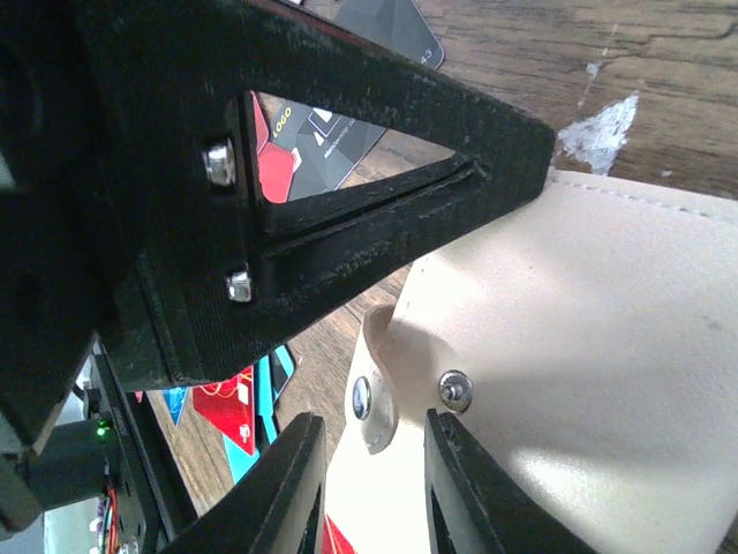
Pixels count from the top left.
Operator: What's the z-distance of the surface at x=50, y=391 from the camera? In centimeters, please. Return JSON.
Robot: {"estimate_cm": 5.3}
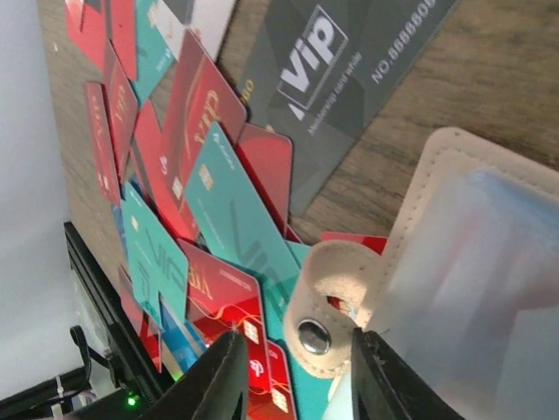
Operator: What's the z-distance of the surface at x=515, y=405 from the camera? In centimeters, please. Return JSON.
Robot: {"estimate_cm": 8.0}
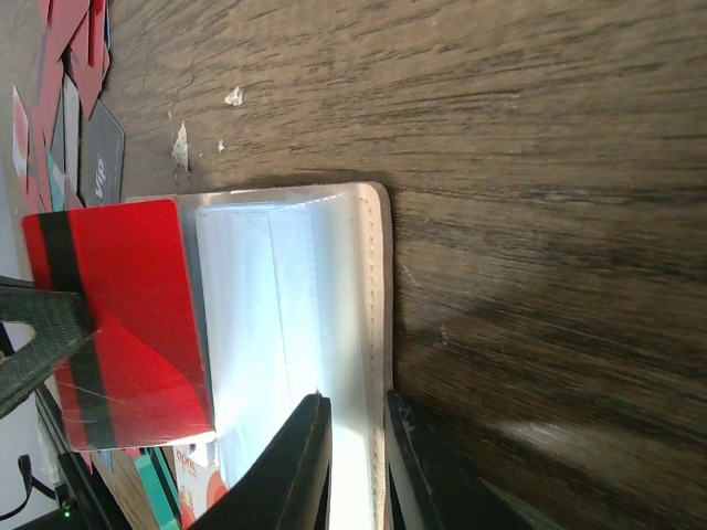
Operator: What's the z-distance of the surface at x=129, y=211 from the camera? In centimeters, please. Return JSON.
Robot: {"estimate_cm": 14.0}
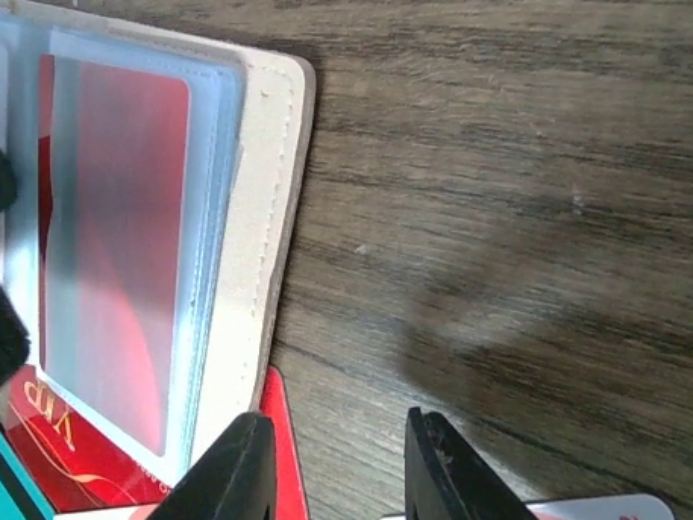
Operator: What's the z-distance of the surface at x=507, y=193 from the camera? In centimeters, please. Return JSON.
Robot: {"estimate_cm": 9.1}
